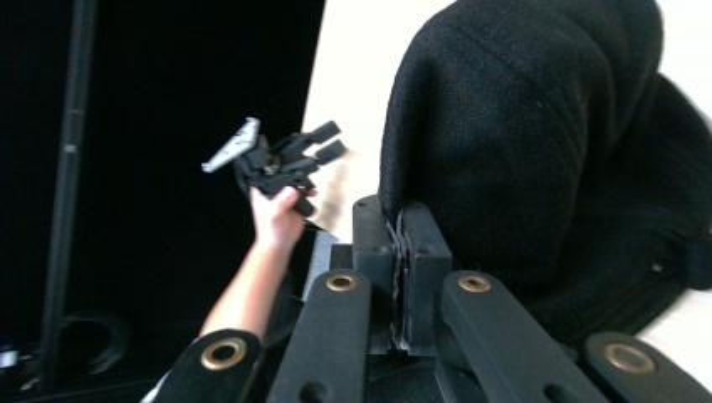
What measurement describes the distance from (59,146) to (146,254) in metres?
0.425

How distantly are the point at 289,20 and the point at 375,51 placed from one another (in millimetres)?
863

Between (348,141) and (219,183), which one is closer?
(348,141)

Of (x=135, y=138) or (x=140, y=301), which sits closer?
(x=135, y=138)

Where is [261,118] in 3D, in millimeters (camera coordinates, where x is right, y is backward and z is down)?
(-338, -1310, -297)

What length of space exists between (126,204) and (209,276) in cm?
40.6

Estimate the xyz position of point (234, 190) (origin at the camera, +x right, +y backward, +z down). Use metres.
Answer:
(-0.446, -1.343, -0.039)

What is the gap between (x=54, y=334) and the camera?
43.81 inches

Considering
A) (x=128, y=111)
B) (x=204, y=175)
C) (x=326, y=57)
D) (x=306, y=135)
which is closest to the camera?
(x=306, y=135)

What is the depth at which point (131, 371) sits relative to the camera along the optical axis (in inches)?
51.94

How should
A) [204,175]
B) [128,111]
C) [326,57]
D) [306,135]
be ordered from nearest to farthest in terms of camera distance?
[306,135] → [326,57] → [128,111] → [204,175]

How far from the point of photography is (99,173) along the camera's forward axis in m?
1.102

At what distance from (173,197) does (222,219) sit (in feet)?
0.618

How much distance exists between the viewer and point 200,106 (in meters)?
1.192

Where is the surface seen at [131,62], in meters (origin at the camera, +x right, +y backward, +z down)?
(-0.654, -1.060, -0.405)

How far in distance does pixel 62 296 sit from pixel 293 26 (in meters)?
1.132

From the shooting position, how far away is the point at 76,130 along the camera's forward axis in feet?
3.303

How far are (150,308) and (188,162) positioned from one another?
56.5 centimetres

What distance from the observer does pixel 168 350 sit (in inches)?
55.51

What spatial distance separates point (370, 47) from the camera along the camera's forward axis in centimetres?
54.3

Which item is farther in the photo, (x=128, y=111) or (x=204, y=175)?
(x=204, y=175)

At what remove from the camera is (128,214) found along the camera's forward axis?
118.1cm

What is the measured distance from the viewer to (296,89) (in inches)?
52.79
